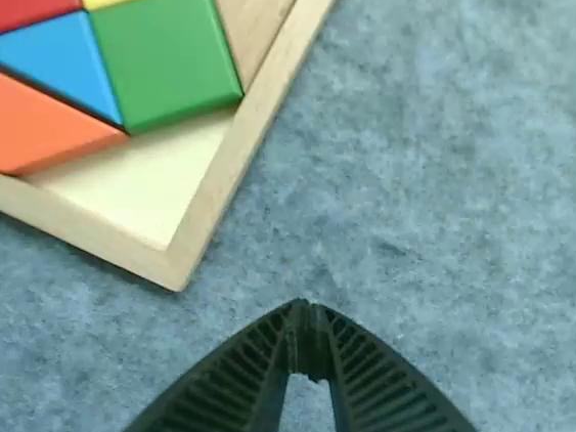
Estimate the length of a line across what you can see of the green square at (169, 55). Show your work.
True span ≈ 3.5 cm
Endpoints: (110, 74), (225, 38)
Span in pixels = √((225 − 110)² + (74 − 38)²) = 121 px
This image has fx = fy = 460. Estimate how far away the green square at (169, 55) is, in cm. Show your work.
Depth = focal length × true span / span in pixels = 460 × 3.5 / 121 = 13.3 cm
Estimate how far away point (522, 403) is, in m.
0.157
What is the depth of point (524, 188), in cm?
15.4
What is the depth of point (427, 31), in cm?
15.0
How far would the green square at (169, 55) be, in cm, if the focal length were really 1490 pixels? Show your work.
Depth = focal length × true span / span in pixels = 1490 × 3.5 / 121 = 43.1 cm
